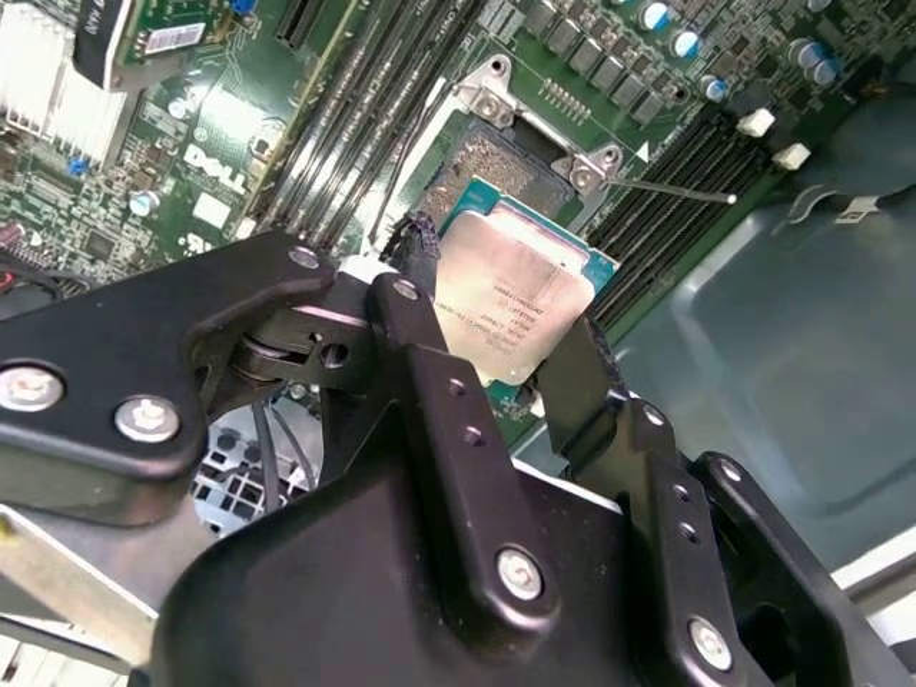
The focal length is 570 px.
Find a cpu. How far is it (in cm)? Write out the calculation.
Position in the image: (508, 294)
Edge pixels: (441, 251), (566, 330)
Size in the image = √((566 - 441)² + (330 - 251)²) = 148 px
True size ≈ 4.1 cm
Depth = focal length · true size / size in the image = 570 · 4.1 / 148 = 15.8 cm
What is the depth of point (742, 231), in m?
0.238
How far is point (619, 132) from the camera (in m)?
0.220
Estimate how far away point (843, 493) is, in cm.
14.3
